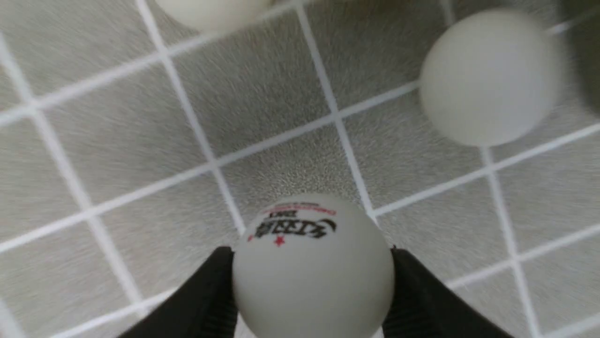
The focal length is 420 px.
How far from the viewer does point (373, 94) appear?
6.44 inches

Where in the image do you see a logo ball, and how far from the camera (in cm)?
(313, 267), 8.7 cm

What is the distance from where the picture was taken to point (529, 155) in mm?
174

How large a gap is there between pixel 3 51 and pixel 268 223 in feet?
0.408

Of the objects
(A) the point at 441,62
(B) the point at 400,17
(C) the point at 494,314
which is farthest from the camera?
(C) the point at 494,314

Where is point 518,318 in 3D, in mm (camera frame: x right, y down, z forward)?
(95, 63, 187)

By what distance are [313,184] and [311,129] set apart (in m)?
0.022

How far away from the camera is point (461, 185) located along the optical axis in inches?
6.84

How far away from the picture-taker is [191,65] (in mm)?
156

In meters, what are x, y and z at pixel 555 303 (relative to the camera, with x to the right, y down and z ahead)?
(0.112, 0.057, 0.187)

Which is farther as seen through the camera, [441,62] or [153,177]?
[153,177]

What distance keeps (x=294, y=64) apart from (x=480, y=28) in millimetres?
64

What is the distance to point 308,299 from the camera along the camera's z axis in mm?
86

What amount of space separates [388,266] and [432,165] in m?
0.085

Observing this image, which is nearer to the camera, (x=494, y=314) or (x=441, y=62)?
(x=441, y=62)

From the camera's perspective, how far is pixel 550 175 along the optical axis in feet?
0.577

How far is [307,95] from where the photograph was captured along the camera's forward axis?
162 mm

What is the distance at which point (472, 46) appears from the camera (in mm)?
134
